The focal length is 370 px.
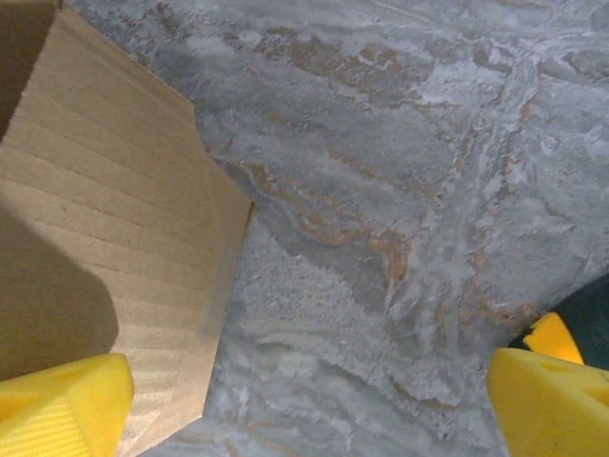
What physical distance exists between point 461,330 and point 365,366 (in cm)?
6.0

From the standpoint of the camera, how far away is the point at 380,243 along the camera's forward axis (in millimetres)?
230

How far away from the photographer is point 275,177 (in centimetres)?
24.5

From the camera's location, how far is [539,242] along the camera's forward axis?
220 mm

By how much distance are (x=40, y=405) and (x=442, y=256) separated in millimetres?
207

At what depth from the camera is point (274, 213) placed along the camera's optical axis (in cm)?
24.1

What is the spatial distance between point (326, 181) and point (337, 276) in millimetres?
61

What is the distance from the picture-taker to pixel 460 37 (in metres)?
0.248

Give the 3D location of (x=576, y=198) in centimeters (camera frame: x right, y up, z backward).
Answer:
(16.3, 1.8, -22.2)

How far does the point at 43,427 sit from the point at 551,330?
219 millimetres

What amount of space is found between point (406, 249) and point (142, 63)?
23.2cm

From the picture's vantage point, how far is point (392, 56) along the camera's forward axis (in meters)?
0.251

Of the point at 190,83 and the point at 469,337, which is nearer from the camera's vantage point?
the point at 469,337

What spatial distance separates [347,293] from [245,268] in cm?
6.7

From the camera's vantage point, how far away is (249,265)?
0.237 meters

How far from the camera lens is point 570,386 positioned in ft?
0.229

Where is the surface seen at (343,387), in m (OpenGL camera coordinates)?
(0.022, -0.093, -0.218)

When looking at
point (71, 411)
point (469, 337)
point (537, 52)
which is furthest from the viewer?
point (537, 52)

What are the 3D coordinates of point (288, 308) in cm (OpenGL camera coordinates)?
(-1.0, -4.9, -22.9)

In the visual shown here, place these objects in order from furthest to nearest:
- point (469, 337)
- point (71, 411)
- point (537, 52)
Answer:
point (537, 52), point (469, 337), point (71, 411)

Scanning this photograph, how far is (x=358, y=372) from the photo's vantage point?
21.8cm

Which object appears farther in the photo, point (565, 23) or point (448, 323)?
point (565, 23)

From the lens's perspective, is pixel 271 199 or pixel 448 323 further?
pixel 271 199
